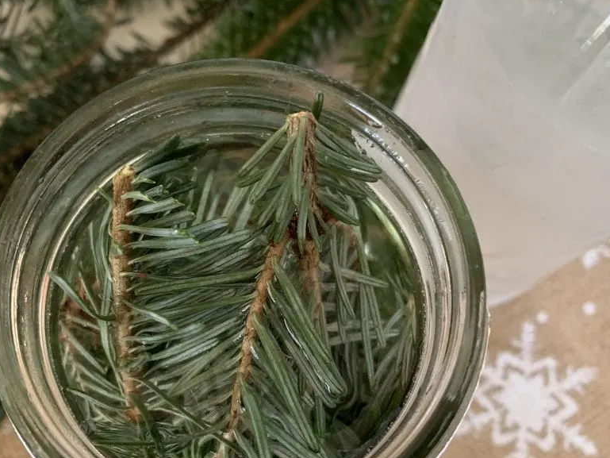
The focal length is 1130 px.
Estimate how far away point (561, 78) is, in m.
0.197
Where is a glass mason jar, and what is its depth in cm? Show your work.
Location: (246, 121)
Opposite edges: (2, 210), (469, 397)
Apparent size = √((469 − 2)² + (397 − 210)²) = 503 px
Physical size ≈ 8.2 cm
Depth = focal length × physical size ÷ apparent size = 1130 × 8.2 ÷ 503 = 18.4 cm
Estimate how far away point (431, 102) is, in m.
0.216
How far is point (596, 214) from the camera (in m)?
0.212
